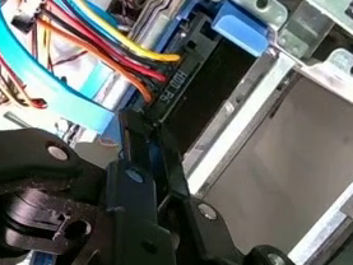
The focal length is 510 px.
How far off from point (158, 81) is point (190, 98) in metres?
0.01

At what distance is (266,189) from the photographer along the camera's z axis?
268mm

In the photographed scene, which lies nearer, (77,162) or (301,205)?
(77,162)

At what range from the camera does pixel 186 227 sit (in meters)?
0.12

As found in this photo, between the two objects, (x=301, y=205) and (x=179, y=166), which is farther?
(x=301, y=205)

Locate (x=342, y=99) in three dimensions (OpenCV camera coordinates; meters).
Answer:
(0.074, -0.014, 0.242)

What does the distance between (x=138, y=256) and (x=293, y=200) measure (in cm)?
15.8

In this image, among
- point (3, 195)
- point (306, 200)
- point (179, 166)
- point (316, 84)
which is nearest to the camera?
point (3, 195)

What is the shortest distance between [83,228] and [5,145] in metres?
0.03

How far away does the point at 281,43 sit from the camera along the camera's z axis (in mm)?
165

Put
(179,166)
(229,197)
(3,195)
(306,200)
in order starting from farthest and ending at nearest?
(229,197)
(306,200)
(179,166)
(3,195)

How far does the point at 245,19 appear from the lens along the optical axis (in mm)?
155

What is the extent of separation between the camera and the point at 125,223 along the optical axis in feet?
0.32

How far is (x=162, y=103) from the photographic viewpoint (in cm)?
15.7

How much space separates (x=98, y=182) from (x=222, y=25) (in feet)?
0.20

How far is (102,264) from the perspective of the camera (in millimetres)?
88

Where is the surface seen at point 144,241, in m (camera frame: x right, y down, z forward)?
(-0.006, 0.021, 0.094)

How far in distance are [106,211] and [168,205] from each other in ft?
0.09

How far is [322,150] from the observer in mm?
233

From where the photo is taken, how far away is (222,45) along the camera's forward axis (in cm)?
16.3

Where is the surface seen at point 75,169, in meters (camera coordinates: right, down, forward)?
(-0.023, 0.008, 0.111)

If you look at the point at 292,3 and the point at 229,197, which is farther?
the point at 229,197
